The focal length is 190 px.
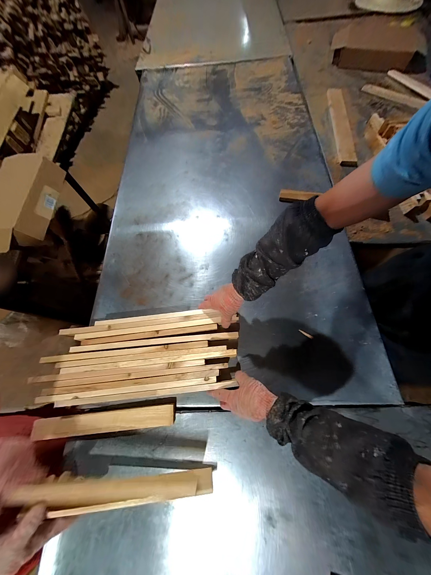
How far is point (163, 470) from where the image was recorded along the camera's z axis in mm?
474

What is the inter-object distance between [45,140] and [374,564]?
1.904 metres

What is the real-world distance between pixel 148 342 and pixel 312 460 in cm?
45.4

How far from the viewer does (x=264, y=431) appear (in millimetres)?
493

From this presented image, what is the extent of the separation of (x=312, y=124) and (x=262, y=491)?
141.0 cm

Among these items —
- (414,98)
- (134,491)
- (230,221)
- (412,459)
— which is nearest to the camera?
(412,459)

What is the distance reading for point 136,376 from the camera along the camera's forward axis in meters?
0.521

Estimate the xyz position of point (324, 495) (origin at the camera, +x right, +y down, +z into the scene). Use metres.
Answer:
(0.260, 0.497, 0.451)

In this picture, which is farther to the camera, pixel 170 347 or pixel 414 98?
pixel 414 98

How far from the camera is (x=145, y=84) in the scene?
111.7cm

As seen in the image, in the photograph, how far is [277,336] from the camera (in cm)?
58.4

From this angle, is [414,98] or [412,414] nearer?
[412,414]

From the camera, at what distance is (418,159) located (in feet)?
0.690

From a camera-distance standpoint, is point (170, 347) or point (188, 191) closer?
point (170, 347)

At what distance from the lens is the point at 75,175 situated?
2.007 metres

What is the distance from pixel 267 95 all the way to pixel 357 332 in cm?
129.0

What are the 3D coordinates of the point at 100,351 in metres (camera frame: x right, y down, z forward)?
(-0.336, 0.187, 0.552)

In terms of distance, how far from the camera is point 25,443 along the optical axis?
42.6 centimetres

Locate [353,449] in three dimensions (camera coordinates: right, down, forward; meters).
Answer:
(0.203, 0.239, 0.279)

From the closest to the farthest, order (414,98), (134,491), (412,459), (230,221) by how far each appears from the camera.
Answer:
1. (412,459)
2. (134,491)
3. (230,221)
4. (414,98)

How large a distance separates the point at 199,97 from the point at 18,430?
62.32 inches

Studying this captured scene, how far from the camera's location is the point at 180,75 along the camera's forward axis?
3.794ft

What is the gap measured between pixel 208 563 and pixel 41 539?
1.138ft
